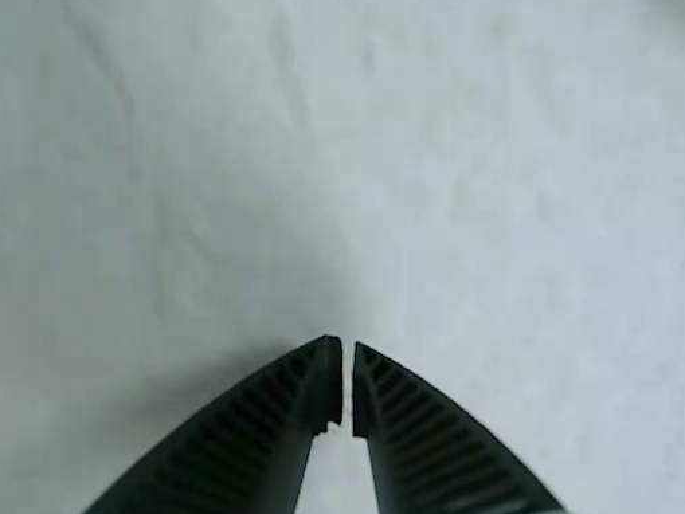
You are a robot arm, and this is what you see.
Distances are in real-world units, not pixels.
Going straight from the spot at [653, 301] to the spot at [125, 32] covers 13.6 cm.
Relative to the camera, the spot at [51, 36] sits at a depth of 13.0 cm.
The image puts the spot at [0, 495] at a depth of 12.9 cm.
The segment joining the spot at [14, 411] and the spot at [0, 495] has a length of 1.8 cm.
